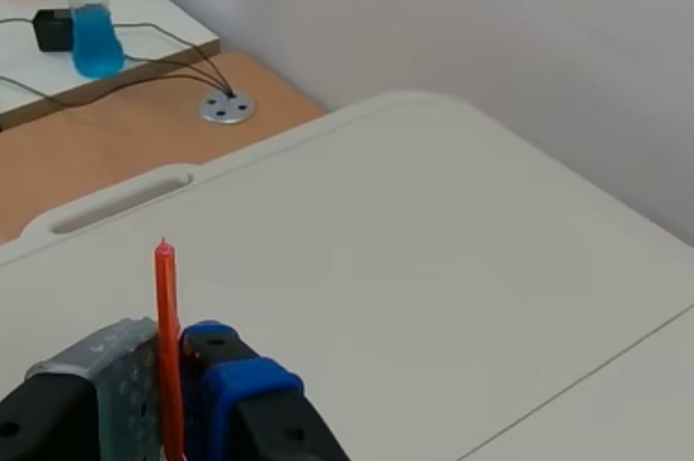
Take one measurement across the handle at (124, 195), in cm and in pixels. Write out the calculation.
Real size ≈ 12.5 cm
Edges: (22, 238), (193, 167)
Size in pixels = sqrt((193 - 22)^2 + (238 - 167)^2) = 185 px
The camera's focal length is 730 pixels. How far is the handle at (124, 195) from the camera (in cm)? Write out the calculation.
Distance from the camera = focal length * real size / size in pixels = 730 * 12.5 / 185 = 49.3 cm
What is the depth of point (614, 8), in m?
0.557
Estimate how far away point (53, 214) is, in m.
0.485
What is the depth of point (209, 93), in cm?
95.2
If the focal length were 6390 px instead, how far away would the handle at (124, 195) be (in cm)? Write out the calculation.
Distance from the camera = focal length * real size / size in pixels = 6390 * 12.5 / 185 = 431.8 cm
